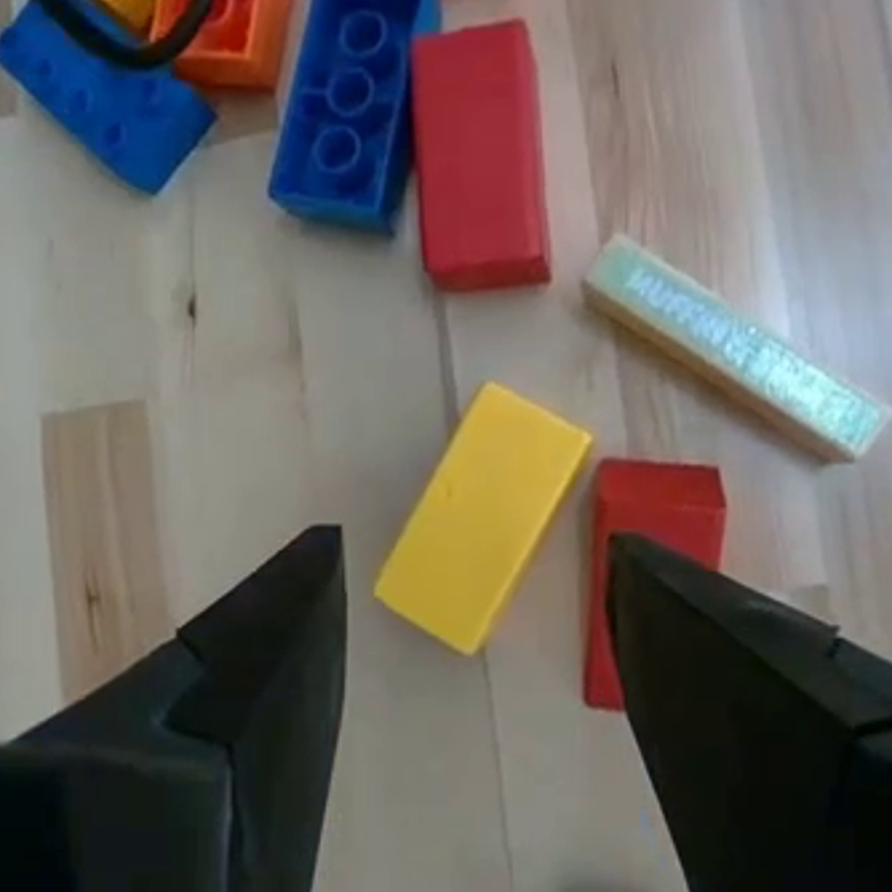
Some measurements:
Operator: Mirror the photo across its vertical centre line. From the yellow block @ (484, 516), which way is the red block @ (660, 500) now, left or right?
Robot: left
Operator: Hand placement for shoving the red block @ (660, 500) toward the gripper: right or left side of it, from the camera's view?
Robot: right
